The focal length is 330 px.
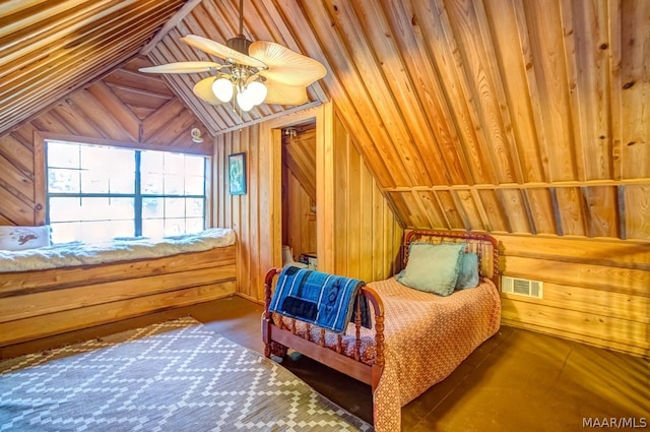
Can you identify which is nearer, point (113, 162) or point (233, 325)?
point (233, 325)

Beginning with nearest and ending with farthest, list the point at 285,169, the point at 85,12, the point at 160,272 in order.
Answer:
the point at 85,12
the point at 160,272
the point at 285,169

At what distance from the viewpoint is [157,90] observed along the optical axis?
4598mm

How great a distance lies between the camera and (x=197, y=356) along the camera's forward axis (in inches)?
106

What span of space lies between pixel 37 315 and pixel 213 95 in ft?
8.89

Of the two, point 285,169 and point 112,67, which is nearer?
point 112,67

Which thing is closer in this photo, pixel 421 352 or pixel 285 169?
pixel 421 352

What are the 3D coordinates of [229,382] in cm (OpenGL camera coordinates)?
(-68, -117, -231)

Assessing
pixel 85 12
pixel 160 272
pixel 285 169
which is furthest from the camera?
pixel 285 169

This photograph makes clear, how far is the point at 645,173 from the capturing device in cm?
225

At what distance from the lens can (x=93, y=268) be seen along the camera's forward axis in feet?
11.1

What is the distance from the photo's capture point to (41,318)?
307cm

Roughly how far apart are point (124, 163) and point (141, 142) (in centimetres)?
37

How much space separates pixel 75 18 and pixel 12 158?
3152mm

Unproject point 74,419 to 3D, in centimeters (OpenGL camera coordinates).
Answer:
(-146, -118, -191)

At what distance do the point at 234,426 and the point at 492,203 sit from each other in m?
2.81

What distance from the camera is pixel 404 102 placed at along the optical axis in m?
2.68

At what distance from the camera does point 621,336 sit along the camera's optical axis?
280cm

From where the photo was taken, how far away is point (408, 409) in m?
2.05

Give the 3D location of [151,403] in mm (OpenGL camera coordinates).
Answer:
(-1096, -1183, -2072)

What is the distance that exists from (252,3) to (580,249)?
358 cm

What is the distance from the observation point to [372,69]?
2.58 meters

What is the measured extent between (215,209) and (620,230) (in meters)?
4.70
